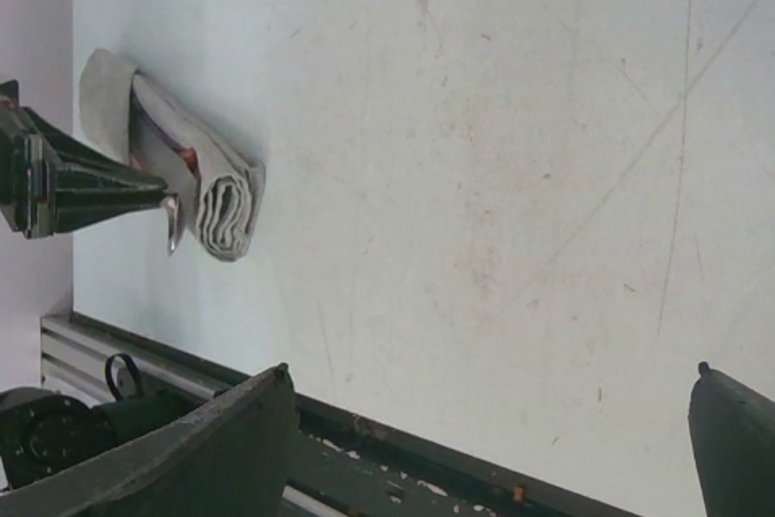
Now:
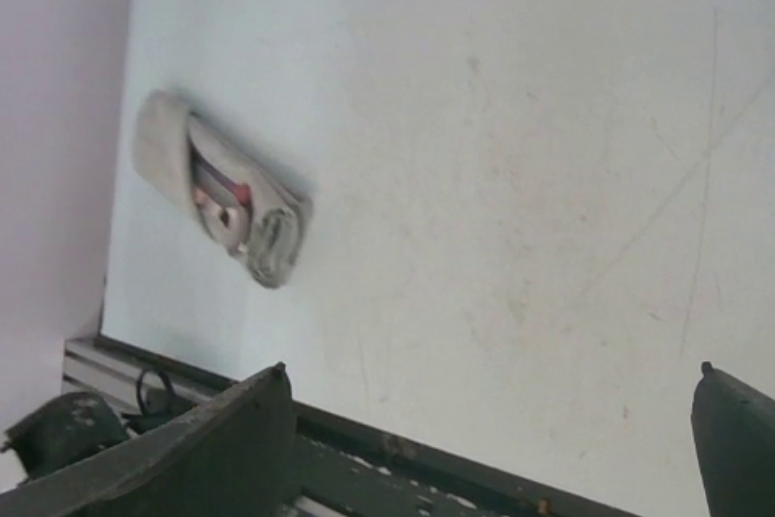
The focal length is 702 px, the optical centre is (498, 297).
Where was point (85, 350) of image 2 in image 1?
[60, 328]
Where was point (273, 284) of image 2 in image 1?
[229, 257]
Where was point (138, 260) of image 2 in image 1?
[100, 232]
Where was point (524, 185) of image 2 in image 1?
[482, 141]
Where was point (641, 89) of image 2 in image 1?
[607, 24]
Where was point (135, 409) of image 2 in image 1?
[106, 388]
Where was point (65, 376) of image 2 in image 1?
[43, 354]
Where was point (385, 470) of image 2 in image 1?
[354, 454]
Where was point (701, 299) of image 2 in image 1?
[679, 267]
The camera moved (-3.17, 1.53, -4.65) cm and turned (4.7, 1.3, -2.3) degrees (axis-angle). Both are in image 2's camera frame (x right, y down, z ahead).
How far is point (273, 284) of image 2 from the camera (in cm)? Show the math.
In image 1: (229, 257)
Lens distortion: small
With the camera's turn undone = (229, 257) rotated by (-4.7, -1.3, 2.3) degrees = (212, 303)
Parallax in x = 212 - 273 = -61 px
Pixels from centre = 212 - 498 = -286 px
Depth = (focal length * move right - pixels from centre * move ahead) / parallax = (702 * (-3.17) - (-286) * (-4.65)) / (-61) = (-2225.34 - 1329.9) / (-61) = -3555.24 / (-61) = 58.3 cm
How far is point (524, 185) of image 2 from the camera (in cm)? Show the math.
In image 1: (482, 141)
Lens distortion: small
With the camera's turn undone = (482, 141) rotated by (-4.7, -1.3, 2.3) degrees = (471, 200)
Parallax in x = 471 - 524 = -53 px
Pixels from centre = 471 - 498 = -27 px
Depth = (focal length * move right - pixels from centre * move ahead) / parallax = (702 * (-3.17) - (-27) * (-4.65)) / (-53) = (-2225.34 - 125.55) / (-53) = -2350.89 / (-53) = 44.4 cm
